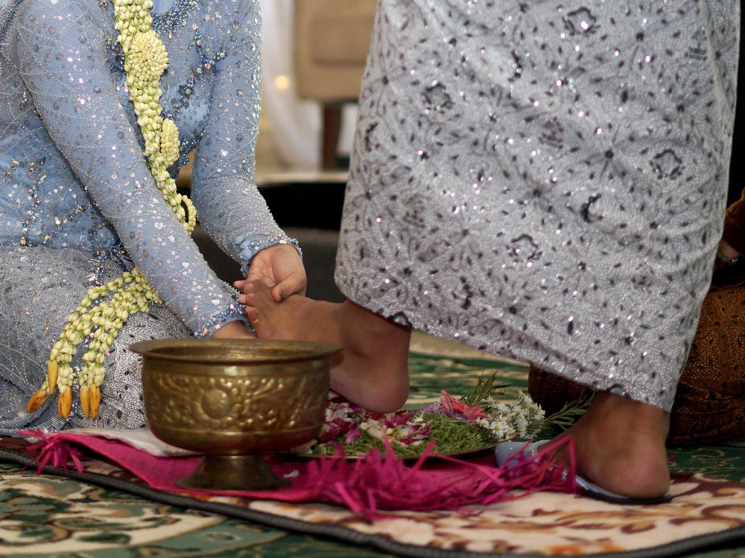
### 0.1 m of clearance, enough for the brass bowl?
Nope.

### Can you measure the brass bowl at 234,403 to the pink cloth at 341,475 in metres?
0.16

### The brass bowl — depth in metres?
1.86

